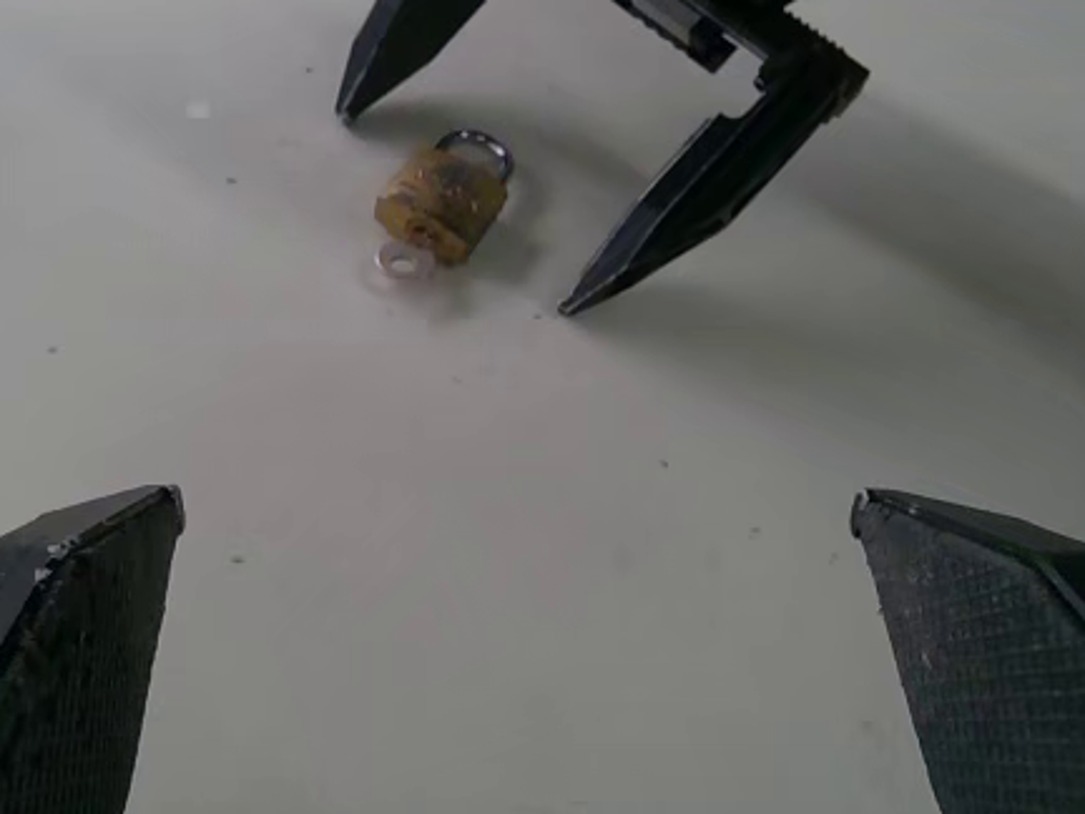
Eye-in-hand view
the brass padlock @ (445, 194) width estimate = 2.4 centimetres.
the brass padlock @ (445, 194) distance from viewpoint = 22.4 centimetres.
